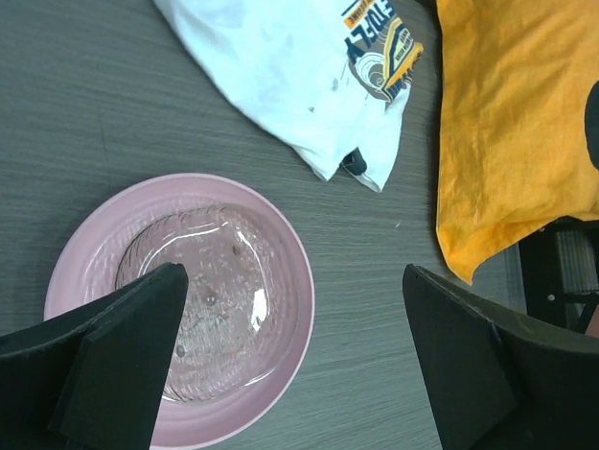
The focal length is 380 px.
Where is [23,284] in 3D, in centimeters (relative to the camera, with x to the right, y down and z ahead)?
(-17.9, 3.9, 24.3)

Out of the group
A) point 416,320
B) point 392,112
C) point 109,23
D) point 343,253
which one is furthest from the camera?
point 392,112

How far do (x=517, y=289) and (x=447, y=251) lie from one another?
161 millimetres

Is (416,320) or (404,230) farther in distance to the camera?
(404,230)

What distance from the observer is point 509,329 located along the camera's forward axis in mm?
80

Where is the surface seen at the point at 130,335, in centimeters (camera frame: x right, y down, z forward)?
(-4.5, 2.9, 10.0)

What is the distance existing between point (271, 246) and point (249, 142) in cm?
10.0

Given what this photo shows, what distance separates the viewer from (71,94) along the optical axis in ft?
0.898

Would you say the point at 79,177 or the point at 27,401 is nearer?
the point at 27,401

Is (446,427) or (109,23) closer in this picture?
(446,427)

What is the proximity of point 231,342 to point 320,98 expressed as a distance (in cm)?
24.0

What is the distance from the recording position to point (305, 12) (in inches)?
14.31

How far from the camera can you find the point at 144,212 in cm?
27.9

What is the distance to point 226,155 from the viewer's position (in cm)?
33.5

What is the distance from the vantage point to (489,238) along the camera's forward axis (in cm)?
51.6

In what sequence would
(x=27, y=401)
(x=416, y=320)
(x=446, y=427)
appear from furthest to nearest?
(x=416, y=320), (x=446, y=427), (x=27, y=401)

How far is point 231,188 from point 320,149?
0.108m

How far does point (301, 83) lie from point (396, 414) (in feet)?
1.164

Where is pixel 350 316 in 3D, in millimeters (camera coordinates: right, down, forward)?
(52, 93, 385)

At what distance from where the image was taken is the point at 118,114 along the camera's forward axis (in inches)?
11.39

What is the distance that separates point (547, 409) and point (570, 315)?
0.538 meters

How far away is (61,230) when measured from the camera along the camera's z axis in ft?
0.849

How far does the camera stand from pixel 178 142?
0.312 meters
